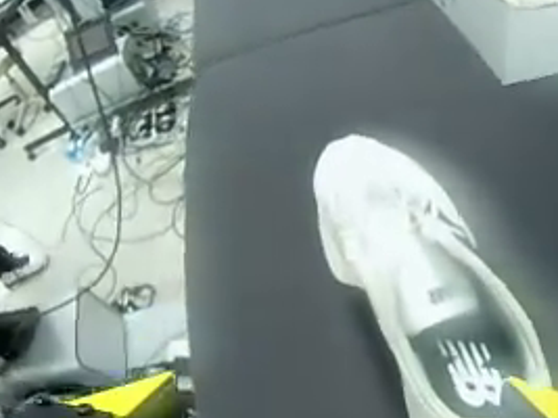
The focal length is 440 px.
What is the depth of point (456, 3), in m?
0.499
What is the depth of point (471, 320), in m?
0.262
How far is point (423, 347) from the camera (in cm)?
25.9
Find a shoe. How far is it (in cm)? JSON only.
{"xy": [454, 324], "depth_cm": 26.1}
